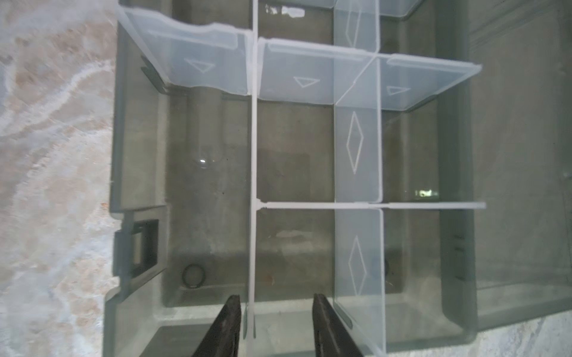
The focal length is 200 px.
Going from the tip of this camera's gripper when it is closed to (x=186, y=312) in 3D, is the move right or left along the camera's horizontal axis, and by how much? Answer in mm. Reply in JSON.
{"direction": "left", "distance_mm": 61}

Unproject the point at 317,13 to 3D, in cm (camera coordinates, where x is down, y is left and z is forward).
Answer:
(-12.9, -3.2, 15.7)

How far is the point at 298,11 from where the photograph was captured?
15.4 cm

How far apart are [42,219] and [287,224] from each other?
0.159 metres

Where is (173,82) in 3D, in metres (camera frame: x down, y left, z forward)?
(-0.070, 0.071, 0.138)

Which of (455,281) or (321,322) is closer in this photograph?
(321,322)

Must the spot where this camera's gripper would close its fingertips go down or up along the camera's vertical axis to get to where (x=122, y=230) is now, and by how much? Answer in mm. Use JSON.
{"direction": "up", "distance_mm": 33}

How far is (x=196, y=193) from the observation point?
5.54 inches

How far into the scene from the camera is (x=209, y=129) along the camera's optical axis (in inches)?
5.63

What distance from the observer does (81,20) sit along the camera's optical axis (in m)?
0.135

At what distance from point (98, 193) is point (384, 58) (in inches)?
7.43

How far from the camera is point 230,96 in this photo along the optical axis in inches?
5.76

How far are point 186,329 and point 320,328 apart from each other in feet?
0.348

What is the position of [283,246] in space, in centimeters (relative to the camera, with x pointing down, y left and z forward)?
(3.9, -0.5, 14.8)

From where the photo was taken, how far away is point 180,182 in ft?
0.457

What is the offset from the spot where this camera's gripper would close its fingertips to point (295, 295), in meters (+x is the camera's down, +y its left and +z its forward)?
(0.023, -0.015, 0.055)

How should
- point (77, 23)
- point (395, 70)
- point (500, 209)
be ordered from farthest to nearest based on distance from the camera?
1. point (500, 209)
2. point (77, 23)
3. point (395, 70)

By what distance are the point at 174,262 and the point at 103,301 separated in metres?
0.049

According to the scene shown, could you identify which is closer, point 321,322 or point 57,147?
point 321,322

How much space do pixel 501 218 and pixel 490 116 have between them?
0.086 metres

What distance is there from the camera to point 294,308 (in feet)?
0.487

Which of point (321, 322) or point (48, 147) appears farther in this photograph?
point (48, 147)

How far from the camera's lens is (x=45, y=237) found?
0.419 feet

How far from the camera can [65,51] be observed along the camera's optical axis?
0.134 metres

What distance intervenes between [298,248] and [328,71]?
4.42 inches

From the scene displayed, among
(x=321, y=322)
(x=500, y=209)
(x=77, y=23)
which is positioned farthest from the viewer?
(x=500, y=209)

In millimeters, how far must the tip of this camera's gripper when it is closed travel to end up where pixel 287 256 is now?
55
